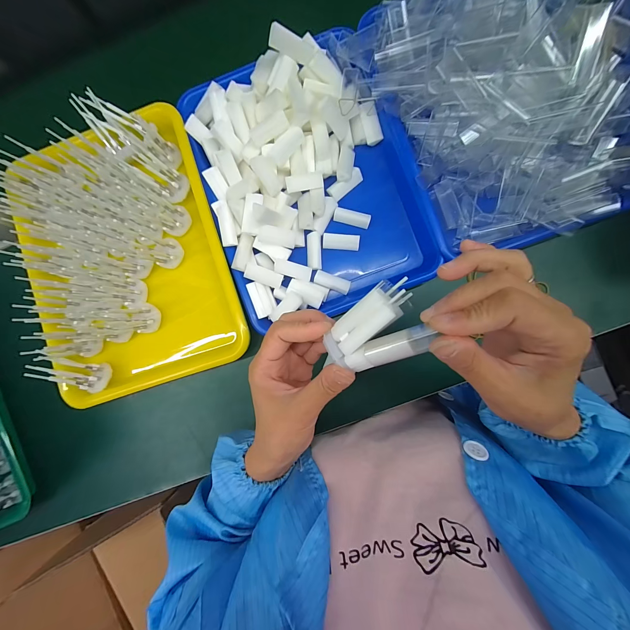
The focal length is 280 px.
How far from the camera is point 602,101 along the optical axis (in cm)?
26.3

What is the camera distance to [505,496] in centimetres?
20.8

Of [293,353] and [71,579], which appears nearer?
[293,353]

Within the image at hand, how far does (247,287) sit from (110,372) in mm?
210

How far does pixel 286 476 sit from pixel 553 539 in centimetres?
20.5

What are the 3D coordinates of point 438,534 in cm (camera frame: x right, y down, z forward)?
(8.7, 15.5, 19.5)

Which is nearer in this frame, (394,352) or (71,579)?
(394,352)

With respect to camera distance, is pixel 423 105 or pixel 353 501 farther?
pixel 423 105

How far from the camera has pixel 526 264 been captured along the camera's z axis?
169 mm

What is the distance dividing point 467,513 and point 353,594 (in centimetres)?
9.7

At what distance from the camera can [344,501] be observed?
230mm

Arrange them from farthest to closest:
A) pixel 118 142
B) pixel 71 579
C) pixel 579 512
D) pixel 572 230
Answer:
pixel 71 579
pixel 118 142
pixel 572 230
pixel 579 512

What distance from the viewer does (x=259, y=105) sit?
1.071 ft

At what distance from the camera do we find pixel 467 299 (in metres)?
0.16

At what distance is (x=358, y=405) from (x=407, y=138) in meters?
0.33

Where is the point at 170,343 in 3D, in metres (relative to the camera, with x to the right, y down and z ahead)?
(-0.203, 0.040, 0.388)

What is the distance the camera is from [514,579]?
0.17m

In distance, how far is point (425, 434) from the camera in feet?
0.93

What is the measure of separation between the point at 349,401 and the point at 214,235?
0.887 ft

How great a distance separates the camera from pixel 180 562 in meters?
0.27

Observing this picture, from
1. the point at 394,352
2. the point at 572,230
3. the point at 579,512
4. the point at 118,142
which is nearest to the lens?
the point at 394,352

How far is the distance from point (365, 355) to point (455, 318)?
61 millimetres

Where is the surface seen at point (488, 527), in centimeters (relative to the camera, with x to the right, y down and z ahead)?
(12.2, 15.0, 19.4)
